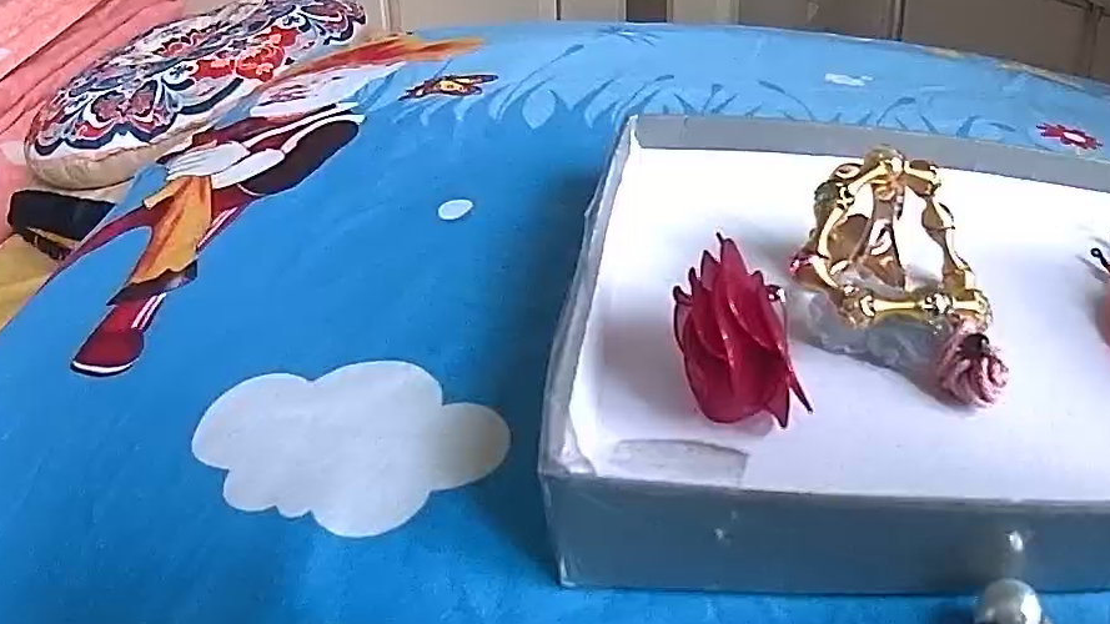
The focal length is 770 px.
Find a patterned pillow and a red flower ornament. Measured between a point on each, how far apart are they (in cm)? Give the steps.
Patterned pillow: pixel (141, 99), depth ≈ 50.8 cm
Red flower ornament: pixel (731, 336), depth ≈ 15.9 cm
Difference in the image plane ≈ 53.5 cm
Depth difference = 50.8 − 15.9 = 34.9 cm
Straight-line distance = √(difference in the image plane² + depth difference²) = √(53.5² + 34.9²) = 63.9 cm
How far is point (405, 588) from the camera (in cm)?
15.1
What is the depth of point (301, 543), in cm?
15.9
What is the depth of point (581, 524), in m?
0.138
